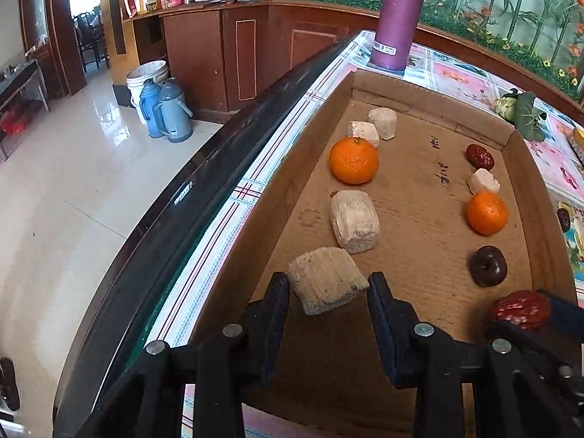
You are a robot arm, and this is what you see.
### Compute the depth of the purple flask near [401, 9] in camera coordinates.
~30 cm

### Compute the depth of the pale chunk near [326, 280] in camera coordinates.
~11 cm

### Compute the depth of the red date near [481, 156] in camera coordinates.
~22 cm

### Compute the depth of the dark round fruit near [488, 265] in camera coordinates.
~14 cm

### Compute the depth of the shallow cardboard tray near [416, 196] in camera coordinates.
~19 cm

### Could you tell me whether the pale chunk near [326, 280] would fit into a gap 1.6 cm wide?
no

